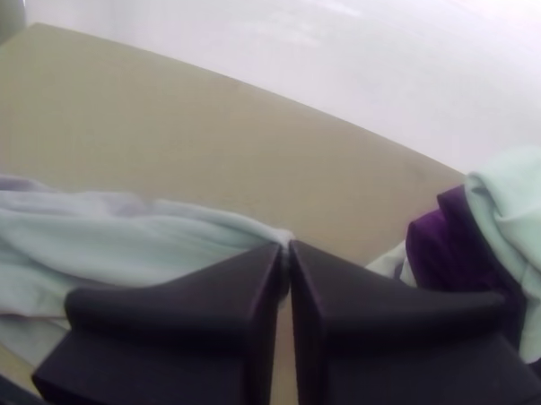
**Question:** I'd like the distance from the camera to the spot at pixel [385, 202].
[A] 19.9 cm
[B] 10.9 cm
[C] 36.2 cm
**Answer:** C

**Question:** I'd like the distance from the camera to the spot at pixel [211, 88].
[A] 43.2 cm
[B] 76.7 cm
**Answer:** A

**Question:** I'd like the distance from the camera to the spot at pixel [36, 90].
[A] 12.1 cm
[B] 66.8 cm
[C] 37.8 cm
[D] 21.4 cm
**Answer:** C

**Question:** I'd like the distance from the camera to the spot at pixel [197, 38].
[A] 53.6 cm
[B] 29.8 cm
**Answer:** A

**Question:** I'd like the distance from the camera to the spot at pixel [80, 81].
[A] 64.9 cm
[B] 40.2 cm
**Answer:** B

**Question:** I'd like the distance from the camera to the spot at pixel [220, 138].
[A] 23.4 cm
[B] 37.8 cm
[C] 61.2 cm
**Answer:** B

